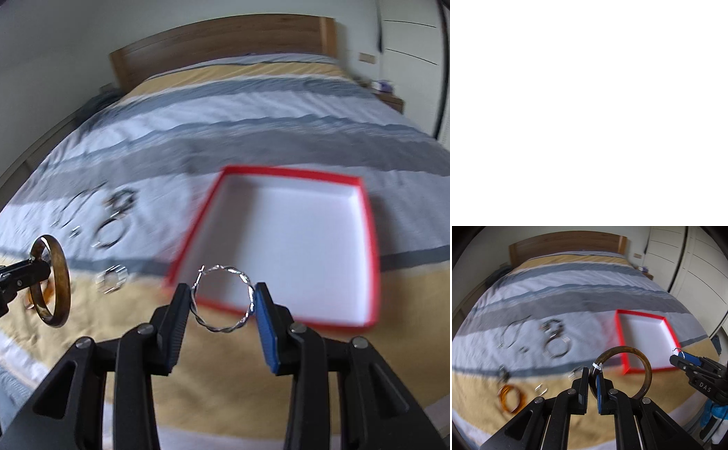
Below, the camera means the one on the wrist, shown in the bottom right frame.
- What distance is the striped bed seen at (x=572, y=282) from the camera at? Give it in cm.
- The depth is 51.2 cm.
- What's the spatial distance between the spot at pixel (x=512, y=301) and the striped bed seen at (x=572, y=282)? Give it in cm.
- About 34.5 cm.
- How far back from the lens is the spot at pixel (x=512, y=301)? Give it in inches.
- About 15.9 in from the camera.
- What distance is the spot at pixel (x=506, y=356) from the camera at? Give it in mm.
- The depth is 230 mm.
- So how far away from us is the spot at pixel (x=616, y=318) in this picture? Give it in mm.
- Maybe 326 mm.
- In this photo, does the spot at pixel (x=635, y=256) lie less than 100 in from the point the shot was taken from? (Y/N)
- Y
